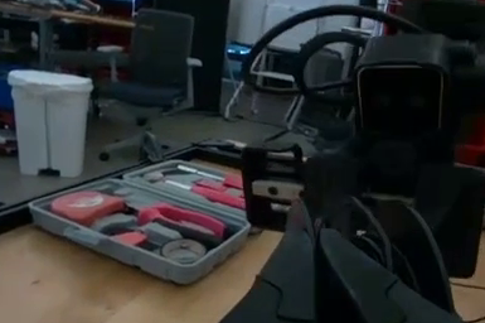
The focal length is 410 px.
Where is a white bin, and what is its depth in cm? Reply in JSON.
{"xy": [49, 95], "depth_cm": 233.2}
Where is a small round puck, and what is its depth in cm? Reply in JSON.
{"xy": [184, 250], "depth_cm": 37.9}
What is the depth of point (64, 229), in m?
0.384
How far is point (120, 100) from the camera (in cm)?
299.6
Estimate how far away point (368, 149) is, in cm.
22.5
